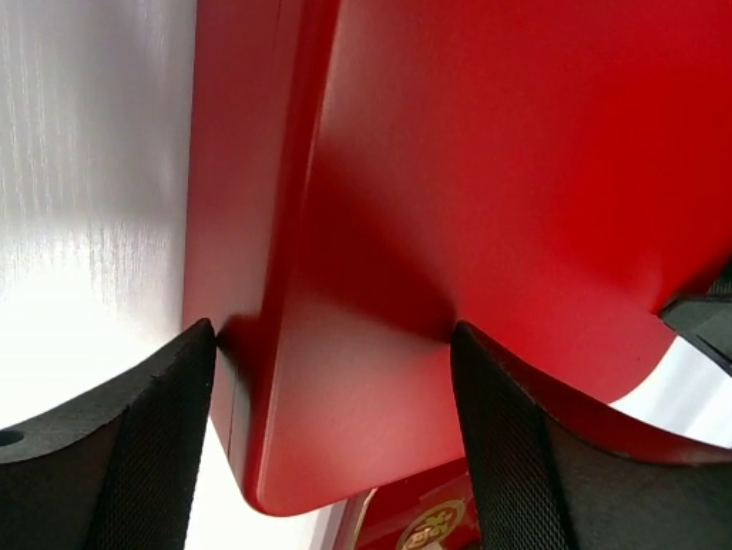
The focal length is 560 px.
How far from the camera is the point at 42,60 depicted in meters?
0.123

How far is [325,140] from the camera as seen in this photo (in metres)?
0.098

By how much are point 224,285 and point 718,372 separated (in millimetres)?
513

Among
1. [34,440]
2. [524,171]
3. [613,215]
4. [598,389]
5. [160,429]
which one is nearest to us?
[34,440]

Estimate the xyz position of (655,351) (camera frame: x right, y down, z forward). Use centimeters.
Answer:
(11.1, 2.9, 21.8)

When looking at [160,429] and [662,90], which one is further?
[662,90]

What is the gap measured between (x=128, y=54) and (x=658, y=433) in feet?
0.439

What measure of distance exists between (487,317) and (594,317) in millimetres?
50

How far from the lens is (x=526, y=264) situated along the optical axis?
0.146m

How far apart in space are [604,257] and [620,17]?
7.0cm

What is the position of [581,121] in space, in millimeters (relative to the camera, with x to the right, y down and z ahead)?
(49, -35, 127)

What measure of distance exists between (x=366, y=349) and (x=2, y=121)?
100 mm

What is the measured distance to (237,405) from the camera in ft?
0.447

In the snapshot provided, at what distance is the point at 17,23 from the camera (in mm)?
117

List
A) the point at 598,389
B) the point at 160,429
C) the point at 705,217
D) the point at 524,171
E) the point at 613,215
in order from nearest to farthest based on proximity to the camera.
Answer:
the point at 160,429 < the point at 524,171 < the point at 613,215 < the point at 705,217 < the point at 598,389

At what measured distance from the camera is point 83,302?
0.161m

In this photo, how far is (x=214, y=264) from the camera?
0.140 meters

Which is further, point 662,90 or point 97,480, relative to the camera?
point 662,90

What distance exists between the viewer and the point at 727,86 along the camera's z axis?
0.148 metres

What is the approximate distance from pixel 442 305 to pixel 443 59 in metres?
0.060

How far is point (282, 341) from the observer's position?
0.387ft

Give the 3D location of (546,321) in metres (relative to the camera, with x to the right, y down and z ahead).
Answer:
(0.053, 0.014, 0.166)

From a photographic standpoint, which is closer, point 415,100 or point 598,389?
point 415,100
